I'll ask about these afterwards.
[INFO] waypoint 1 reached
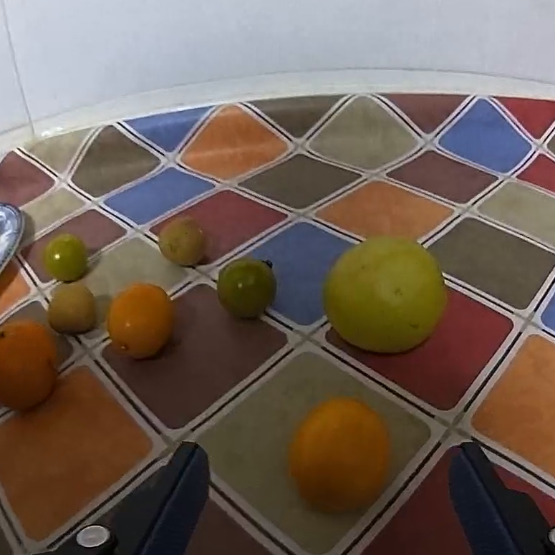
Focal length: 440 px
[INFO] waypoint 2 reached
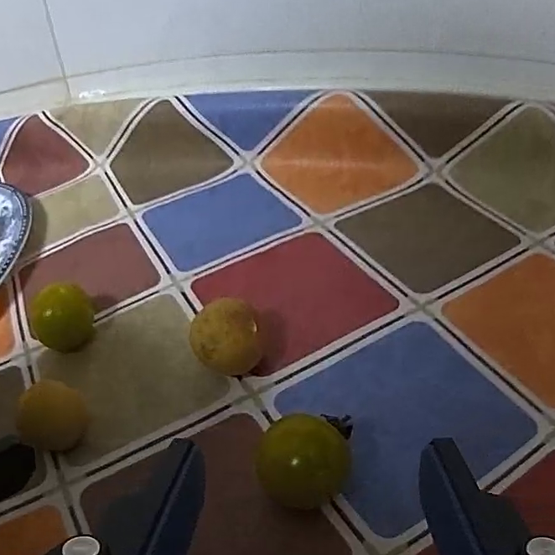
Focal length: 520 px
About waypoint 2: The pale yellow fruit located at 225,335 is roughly 3 centimeters across.
